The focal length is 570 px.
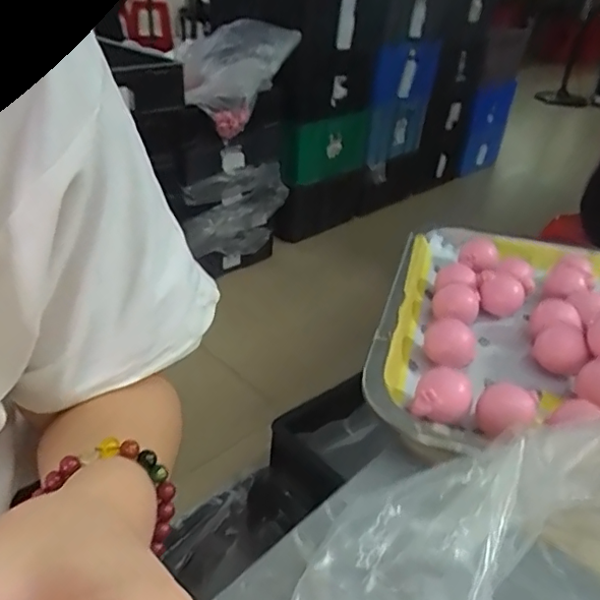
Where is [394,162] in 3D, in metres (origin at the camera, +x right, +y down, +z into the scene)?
(0.347, -0.509, 2.090)

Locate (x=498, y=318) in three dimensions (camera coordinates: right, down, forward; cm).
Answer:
(13.5, 1.3, 38.5)

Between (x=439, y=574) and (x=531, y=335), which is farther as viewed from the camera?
(x=531, y=335)

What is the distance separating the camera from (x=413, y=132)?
6.840 feet

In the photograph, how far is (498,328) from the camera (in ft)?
1.251

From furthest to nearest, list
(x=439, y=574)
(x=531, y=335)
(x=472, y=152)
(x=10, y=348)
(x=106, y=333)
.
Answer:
(x=472, y=152), (x=531, y=335), (x=106, y=333), (x=10, y=348), (x=439, y=574)

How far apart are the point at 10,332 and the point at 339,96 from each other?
1.719 meters

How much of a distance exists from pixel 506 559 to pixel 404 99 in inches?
76.39

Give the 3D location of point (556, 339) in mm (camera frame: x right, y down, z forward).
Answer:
(155, 24, 342)

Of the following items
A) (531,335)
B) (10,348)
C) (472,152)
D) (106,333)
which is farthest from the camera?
(472,152)

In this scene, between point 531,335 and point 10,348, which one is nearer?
point 10,348

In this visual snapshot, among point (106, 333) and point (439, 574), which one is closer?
point (439, 574)

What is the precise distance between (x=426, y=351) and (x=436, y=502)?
0.134 m

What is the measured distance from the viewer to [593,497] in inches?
9.00

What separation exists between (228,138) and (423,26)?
30.33 inches

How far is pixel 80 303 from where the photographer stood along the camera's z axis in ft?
0.849

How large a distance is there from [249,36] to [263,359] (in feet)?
3.480

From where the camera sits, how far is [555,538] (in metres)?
0.242

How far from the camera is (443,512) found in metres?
0.220

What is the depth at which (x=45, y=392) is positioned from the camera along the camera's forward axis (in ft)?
0.943

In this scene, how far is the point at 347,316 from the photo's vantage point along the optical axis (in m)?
1.889

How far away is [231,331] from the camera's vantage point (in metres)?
2.140

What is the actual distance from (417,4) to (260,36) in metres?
0.626
